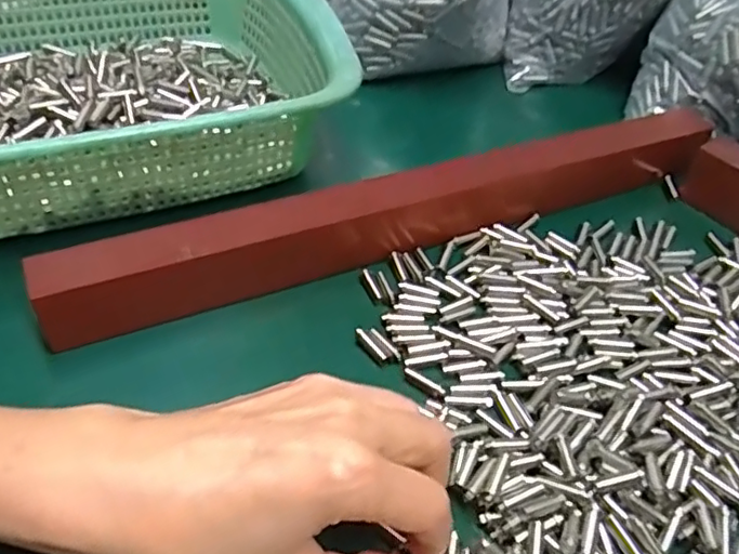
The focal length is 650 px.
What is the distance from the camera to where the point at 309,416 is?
20.4cm

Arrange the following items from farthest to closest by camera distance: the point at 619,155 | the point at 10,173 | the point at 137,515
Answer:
the point at 619,155, the point at 10,173, the point at 137,515

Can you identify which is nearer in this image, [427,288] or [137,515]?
[137,515]

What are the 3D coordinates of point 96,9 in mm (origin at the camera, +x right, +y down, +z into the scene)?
(-189, -186, 449)

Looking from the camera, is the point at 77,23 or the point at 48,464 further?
the point at 77,23

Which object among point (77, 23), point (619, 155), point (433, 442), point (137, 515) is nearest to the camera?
point (137, 515)

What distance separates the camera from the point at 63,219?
0.33 m

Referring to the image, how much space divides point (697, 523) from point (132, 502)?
0.21 meters

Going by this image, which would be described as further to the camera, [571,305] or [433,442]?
[571,305]

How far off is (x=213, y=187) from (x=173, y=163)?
3.2cm

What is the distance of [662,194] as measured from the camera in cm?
41.4

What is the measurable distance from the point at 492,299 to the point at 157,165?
0.18 metres

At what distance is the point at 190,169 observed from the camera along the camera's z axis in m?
0.34

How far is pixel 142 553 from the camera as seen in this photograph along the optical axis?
0.19 m

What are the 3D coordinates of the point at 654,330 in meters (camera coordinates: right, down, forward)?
(0.143, 0.027, 0.327)

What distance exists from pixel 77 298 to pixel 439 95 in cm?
33.4

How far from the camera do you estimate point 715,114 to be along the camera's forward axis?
431 mm

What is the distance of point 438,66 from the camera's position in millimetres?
497

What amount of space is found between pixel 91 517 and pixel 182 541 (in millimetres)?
28

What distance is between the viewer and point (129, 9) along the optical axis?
18.03 inches

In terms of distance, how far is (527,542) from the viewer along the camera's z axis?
24.2cm

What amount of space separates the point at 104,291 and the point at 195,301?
0.04m

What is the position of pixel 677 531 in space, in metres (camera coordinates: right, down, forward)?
(0.120, 0.099, 0.252)
